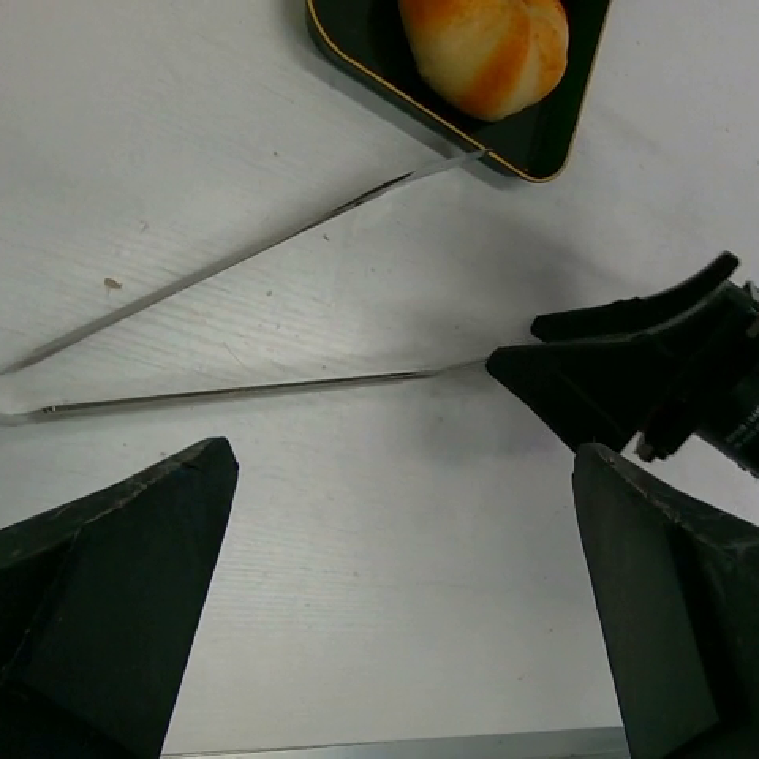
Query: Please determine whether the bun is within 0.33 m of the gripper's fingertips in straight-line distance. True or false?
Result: True
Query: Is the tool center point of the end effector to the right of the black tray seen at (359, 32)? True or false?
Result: True
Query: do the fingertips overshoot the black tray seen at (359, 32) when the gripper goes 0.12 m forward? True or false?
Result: False
